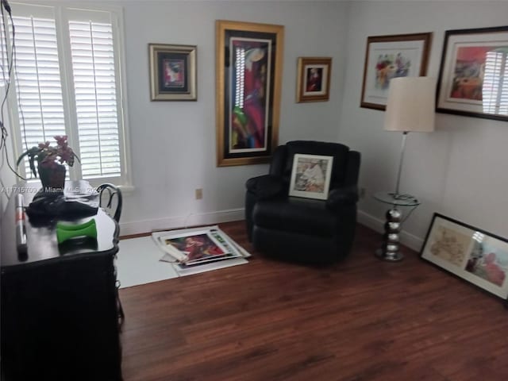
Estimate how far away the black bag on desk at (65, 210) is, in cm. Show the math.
Edges: (28, 220), (97, 207)
Physical size ≈ 35.0 cm
Size in the image = √((97 - 28)² + (220 - 207)²) = 70 px
Focal length ≈ 400 px
Distance from the camera = focal length × physical size / size in the image = 400 × 35.0 / 70 = 200.0 cm
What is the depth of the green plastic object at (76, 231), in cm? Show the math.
Edges: (56, 234), (96, 229)
Physical size ≈ 17.8 cm
Size in the image = √((96 - 56)² + (234 - 229)²) = 40 px
Distance from the camera = focal length × physical size / size in the image = 400 × 17.8 / 40 = 178.0 cm
